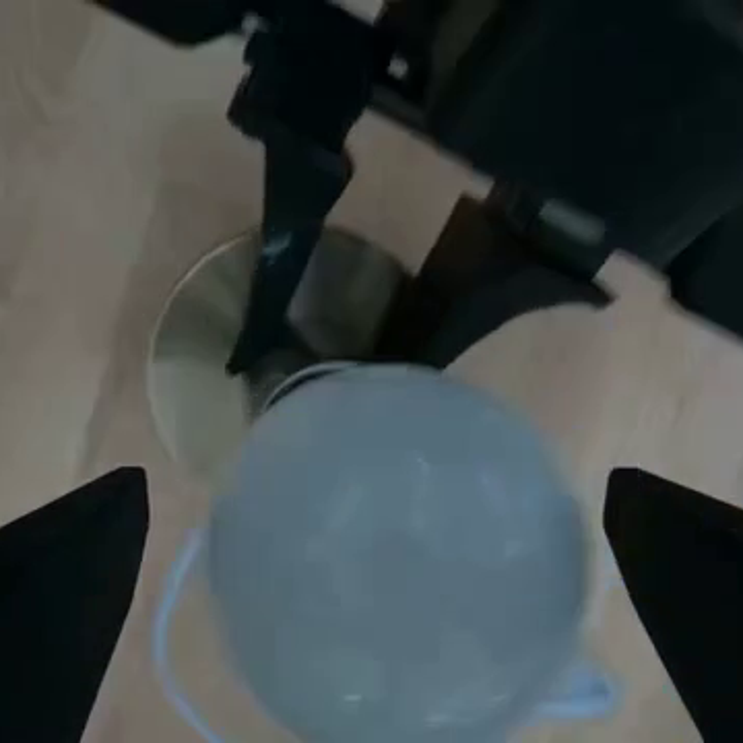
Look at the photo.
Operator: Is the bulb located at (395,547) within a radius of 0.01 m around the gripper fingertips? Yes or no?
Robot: no
